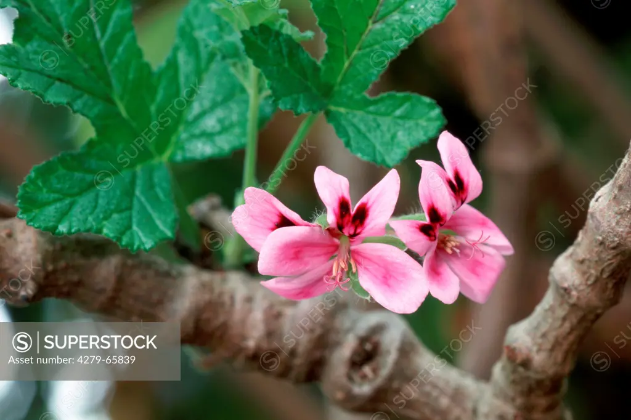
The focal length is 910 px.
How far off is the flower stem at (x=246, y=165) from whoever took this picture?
20.1 cm.
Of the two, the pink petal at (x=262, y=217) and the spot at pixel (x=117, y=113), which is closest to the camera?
The pink petal at (x=262, y=217).
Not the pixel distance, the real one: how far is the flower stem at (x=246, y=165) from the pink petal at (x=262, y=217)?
5.0 cm.
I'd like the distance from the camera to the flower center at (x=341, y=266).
15.7 cm.
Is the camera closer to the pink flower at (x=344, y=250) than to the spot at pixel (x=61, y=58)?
Yes.
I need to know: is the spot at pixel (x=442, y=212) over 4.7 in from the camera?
Yes.
